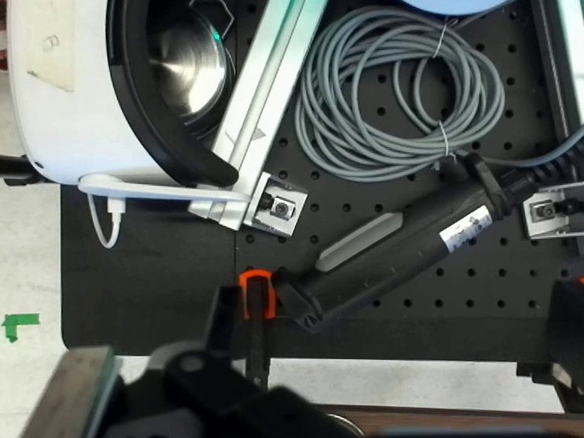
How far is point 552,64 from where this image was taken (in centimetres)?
46.3

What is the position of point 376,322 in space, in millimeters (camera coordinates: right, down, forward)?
(72, 88, 472)

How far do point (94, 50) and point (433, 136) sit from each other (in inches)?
10.38

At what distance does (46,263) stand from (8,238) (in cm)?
9.4

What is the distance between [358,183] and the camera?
0.468 m

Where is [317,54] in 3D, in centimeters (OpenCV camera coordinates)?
(2.1, -13.1, 45.6)

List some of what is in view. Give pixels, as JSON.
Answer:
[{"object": "cable coil", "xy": [341, 143]}]

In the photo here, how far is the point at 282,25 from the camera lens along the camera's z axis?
436mm

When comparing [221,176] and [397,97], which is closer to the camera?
[221,176]

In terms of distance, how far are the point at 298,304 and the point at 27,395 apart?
1.086 meters

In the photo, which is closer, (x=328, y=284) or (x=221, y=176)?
(x=221, y=176)

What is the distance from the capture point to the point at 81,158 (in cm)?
33.8

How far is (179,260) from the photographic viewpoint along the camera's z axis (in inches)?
18.42

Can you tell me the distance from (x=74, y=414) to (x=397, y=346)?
40.8 cm

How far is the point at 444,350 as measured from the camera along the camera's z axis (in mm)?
477

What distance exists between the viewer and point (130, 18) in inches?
12.32

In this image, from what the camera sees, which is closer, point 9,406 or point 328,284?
point 328,284

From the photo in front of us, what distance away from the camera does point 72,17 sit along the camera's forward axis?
317 millimetres
